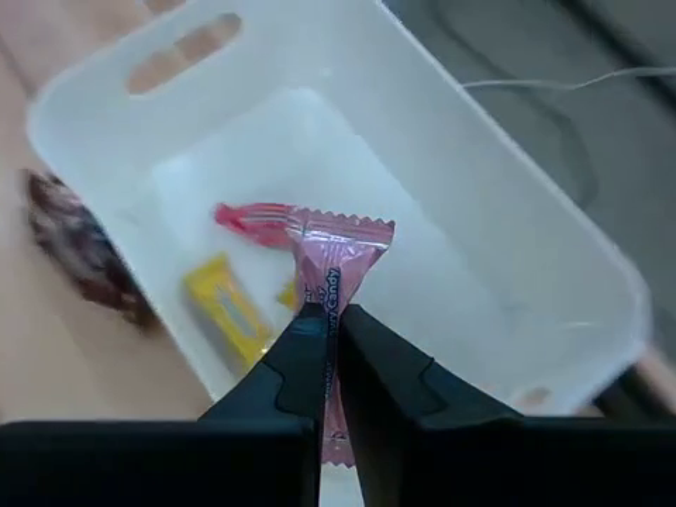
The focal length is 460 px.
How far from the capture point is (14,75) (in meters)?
0.239

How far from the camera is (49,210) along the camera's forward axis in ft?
0.655

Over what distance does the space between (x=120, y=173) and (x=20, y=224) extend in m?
0.062

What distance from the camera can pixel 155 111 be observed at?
7.88 inches

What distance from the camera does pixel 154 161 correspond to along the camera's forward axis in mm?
226

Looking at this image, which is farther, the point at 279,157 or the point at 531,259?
the point at 279,157

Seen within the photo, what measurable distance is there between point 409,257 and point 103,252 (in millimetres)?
142

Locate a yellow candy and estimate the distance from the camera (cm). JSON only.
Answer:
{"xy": [226, 309], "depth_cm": 20.8}

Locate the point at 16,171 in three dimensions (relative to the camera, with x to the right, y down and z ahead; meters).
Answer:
(-0.170, -0.044, 0.225)

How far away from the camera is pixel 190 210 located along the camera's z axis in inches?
8.88

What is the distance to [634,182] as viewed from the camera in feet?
2.239

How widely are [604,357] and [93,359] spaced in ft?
0.681

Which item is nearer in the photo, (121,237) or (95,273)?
(121,237)

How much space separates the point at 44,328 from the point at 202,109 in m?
0.131

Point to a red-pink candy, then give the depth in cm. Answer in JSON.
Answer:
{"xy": [249, 217], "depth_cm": 22.1}

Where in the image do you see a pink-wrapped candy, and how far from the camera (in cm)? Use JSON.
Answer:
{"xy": [334, 268], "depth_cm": 10.6}

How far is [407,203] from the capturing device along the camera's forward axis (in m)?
0.237

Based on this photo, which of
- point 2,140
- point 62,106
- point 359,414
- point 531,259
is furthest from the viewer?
point 2,140

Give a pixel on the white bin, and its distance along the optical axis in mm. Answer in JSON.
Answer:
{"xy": [524, 302], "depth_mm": 203}

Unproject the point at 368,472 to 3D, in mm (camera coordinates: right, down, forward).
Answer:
(5, 40, 83)

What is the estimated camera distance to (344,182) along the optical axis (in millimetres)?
237
